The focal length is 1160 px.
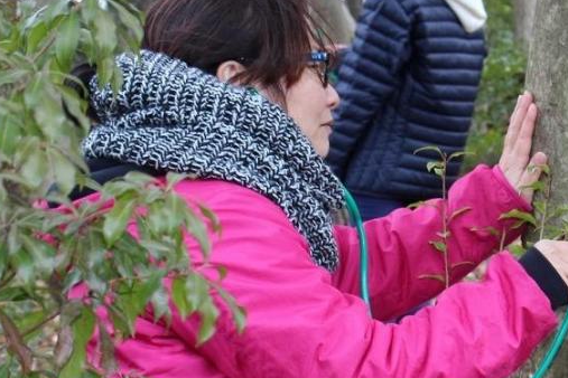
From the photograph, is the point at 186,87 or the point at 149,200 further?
the point at 186,87

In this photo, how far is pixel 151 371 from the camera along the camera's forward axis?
6.41ft

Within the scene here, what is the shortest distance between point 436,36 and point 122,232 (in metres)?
3.05

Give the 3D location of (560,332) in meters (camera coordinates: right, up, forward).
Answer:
(0.51, -0.27, 2.11)

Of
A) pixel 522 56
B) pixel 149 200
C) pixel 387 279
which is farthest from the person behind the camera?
pixel 522 56

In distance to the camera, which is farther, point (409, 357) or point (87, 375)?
point (409, 357)

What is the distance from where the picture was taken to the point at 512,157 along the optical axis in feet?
7.94

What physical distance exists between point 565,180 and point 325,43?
57cm

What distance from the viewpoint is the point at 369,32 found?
168 inches

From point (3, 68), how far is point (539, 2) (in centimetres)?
138

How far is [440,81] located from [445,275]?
1.94 metres

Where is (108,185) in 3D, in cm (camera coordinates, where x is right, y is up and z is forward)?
(-21, 0, 144)

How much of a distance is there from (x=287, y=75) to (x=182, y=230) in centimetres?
80

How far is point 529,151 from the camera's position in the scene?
2412mm

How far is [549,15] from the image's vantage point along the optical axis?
2.52 meters

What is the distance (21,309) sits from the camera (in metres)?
6.68

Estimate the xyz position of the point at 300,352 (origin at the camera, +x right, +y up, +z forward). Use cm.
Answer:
(3, -26, 185)

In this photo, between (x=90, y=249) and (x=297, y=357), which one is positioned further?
(x=297, y=357)

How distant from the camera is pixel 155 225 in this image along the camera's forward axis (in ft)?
4.42

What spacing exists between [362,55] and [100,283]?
2901 millimetres

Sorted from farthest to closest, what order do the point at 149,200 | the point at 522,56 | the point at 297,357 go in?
1. the point at 522,56
2. the point at 297,357
3. the point at 149,200

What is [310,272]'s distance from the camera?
6.31 feet

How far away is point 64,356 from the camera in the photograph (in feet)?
5.35
